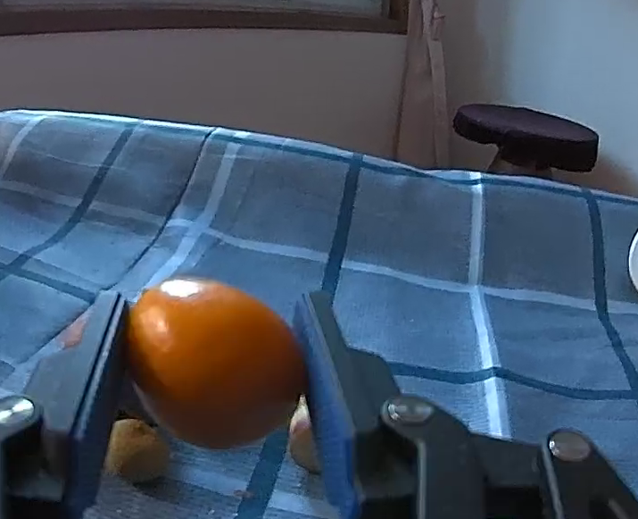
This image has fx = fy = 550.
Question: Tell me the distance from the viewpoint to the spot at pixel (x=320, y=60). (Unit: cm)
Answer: 195.3 centimetres

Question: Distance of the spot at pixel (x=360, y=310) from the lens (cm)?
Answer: 34.6 centimetres

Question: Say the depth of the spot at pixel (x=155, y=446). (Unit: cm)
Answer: 20.1 centimetres

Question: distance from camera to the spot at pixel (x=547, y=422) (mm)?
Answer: 260 millimetres

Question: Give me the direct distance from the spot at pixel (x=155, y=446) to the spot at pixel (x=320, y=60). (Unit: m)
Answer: 1.933 metres

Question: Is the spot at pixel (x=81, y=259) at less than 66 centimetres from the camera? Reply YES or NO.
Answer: YES

